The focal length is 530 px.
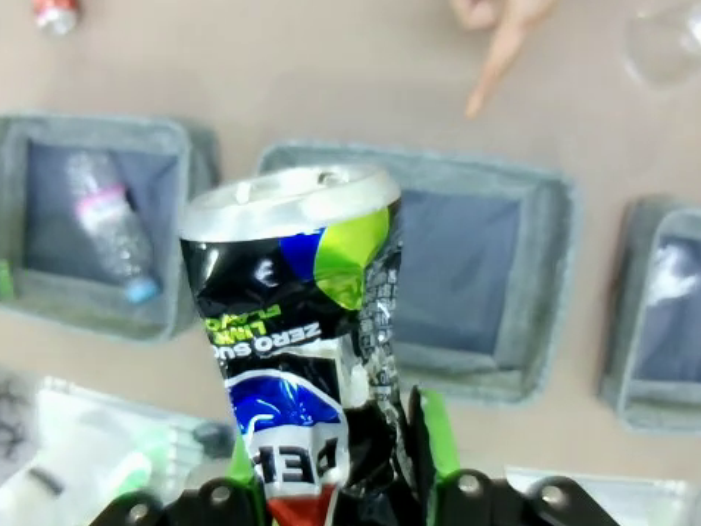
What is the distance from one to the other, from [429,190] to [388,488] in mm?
434

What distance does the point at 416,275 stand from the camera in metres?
0.54

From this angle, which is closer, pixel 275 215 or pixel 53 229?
pixel 275 215

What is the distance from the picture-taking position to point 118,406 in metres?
0.76

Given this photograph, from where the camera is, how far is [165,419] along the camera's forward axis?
747 millimetres

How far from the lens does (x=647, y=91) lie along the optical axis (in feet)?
1.61

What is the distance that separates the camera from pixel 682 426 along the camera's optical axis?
1.529 feet

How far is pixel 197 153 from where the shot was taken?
49.0 centimetres

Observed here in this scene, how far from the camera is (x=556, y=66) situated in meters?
0.50

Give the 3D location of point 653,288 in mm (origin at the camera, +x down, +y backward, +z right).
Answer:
(22, -485, 306)

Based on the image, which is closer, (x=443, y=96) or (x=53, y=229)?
(x=443, y=96)

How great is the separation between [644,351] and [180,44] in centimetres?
60.2

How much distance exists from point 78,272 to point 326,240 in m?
0.57

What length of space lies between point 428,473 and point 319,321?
1.73 inches

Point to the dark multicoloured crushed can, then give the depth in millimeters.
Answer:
(291, 306), 102 millimeters

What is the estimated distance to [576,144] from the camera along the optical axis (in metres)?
0.51

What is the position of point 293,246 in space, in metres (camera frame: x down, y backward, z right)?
(-0.003, -0.098, -0.010)

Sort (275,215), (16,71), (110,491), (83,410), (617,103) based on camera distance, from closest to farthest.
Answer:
(275,215) → (617,103) → (16,71) → (110,491) → (83,410)
